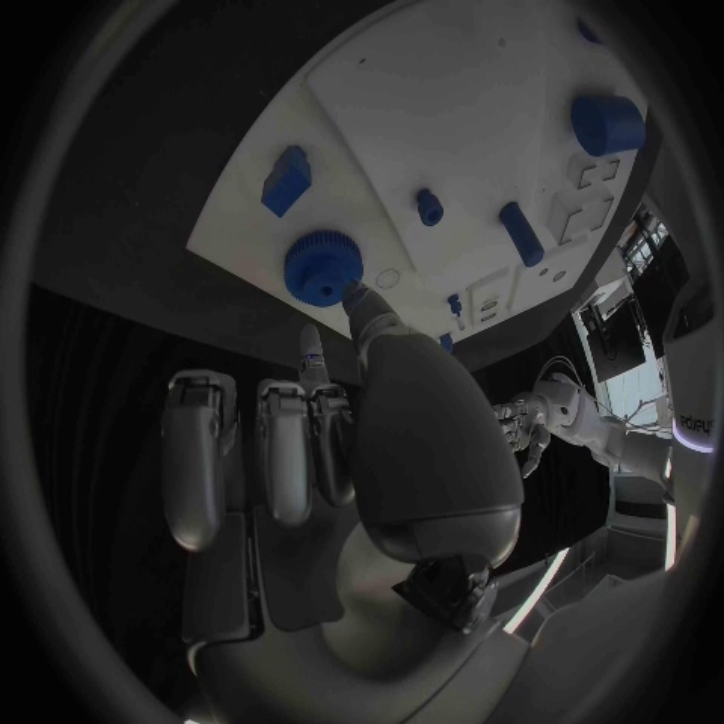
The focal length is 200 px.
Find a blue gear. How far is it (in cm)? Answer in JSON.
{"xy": [317, 267], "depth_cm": 12.6}
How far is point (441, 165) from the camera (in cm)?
8.1
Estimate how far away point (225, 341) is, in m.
0.211
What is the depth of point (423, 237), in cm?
12.4
